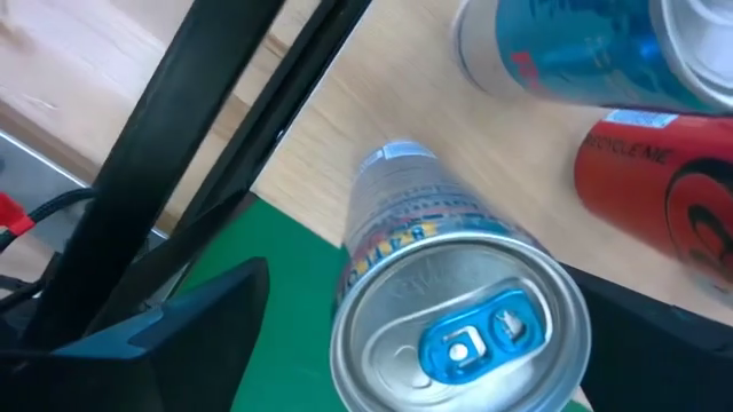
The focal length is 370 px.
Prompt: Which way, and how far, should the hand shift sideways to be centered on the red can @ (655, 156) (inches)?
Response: 3.9 to the right

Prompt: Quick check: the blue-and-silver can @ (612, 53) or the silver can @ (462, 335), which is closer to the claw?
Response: silver can

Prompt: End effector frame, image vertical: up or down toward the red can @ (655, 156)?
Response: up

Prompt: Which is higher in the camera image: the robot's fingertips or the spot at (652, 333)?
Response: the robot's fingertips

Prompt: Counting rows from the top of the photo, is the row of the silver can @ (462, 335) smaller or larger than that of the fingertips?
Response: larger

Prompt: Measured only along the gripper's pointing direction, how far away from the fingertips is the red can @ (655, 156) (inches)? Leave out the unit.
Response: 1.7

